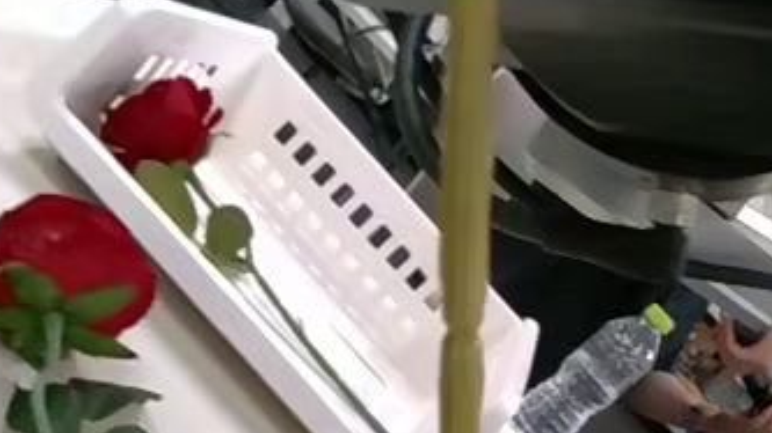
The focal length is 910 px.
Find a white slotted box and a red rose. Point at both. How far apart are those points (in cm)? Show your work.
White slotted box: at (344, 246), depth ≈ 81.7 cm
Red rose: at (161, 119), depth ≈ 60.2 cm
Difference in the image plane ≈ 12.6 cm
Depth difference = 81.7 - 60.2 = 21.5 cm
Distance = sqrt(difference in the image plane^2 + depth difference^2) = sqrt(12.6^2 + 21.5^2) = 24.9 cm
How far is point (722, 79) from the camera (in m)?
0.128
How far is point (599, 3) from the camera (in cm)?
9.7
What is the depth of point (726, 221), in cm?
25.1
